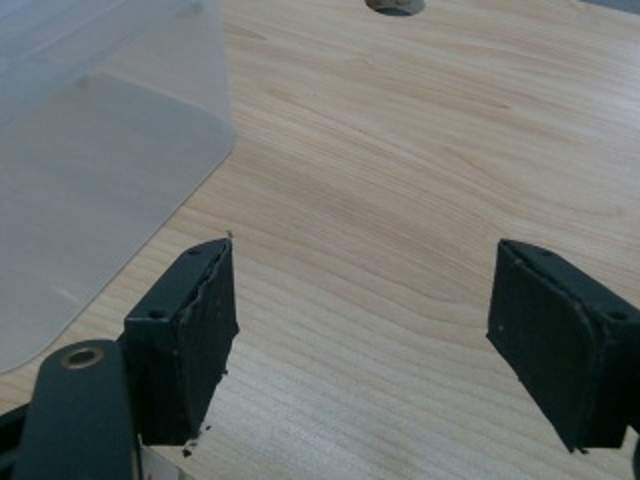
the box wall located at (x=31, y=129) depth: 133 millimeters.
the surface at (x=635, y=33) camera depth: 339 millimeters.
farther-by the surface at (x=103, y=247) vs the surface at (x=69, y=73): 51 millimeters.
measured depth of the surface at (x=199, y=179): 225 millimeters.
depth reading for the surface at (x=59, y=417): 55 millimeters.
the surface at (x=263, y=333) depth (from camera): 179 millimeters.
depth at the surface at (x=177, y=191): 212 millimeters.
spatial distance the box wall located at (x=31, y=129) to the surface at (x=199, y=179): 96 millimeters.
